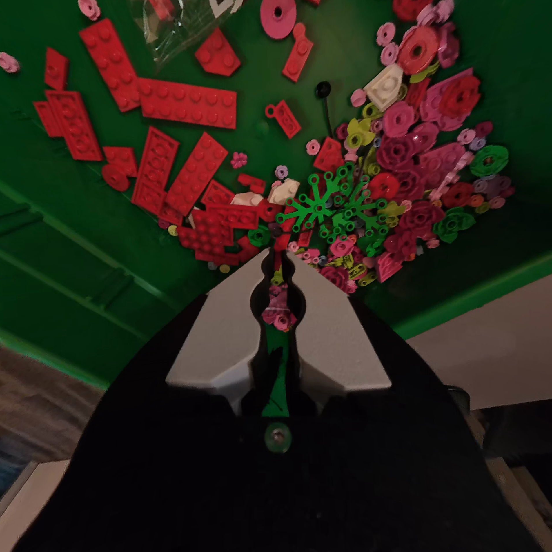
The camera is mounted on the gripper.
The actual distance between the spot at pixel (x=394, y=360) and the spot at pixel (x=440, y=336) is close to 7.5 inches.
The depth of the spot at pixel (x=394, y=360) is 2.8 inches.
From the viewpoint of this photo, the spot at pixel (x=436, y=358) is 9.2 inches away.
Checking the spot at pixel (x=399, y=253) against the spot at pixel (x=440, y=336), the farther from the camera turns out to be the spot at pixel (x=440, y=336).
